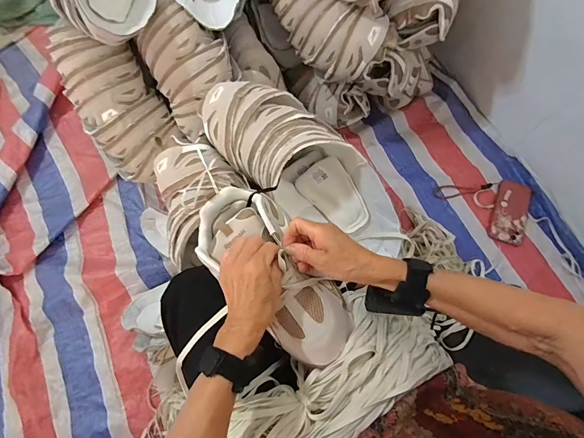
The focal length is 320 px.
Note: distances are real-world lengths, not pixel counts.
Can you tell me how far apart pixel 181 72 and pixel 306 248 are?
481 mm

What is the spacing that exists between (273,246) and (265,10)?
71.7cm

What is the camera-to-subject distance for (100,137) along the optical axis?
669 mm

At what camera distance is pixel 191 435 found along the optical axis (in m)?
0.284

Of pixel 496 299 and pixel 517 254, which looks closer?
pixel 496 299

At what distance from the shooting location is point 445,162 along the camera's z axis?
0.842 metres

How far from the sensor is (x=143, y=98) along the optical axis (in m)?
0.680

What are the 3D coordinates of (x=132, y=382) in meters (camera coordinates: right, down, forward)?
(-0.353, 0.361, 0.715)

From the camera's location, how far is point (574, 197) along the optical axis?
73.4 centimetres

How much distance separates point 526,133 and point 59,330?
3.939 feet

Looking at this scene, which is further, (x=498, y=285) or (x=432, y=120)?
(x=432, y=120)

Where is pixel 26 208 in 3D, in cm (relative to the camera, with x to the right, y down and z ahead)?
(-70.4, -2.9, 85.7)

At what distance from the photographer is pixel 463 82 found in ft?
2.973

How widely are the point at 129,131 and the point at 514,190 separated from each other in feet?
2.935

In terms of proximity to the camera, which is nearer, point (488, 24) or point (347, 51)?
point (347, 51)

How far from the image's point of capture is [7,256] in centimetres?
80.4

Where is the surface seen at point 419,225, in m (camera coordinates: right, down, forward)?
(0.307, 0.016, 0.779)

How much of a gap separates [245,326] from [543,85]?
805 millimetres

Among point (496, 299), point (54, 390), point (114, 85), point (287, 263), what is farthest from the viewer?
point (54, 390)

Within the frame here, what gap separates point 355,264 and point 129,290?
0.624 metres

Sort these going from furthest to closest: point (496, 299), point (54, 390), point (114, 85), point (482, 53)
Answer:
point (482, 53), point (54, 390), point (114, 85), point (496, 299)

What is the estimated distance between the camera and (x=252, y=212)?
16.83 inches

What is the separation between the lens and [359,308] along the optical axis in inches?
16.88
